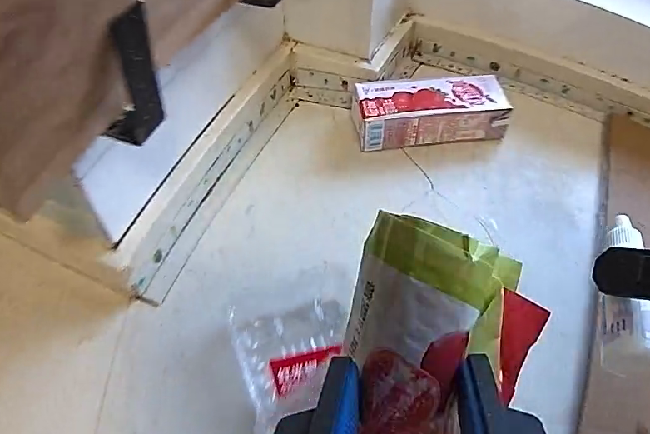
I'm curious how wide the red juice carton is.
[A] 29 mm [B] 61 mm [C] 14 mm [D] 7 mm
[B]
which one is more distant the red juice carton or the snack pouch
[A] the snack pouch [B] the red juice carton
[B]
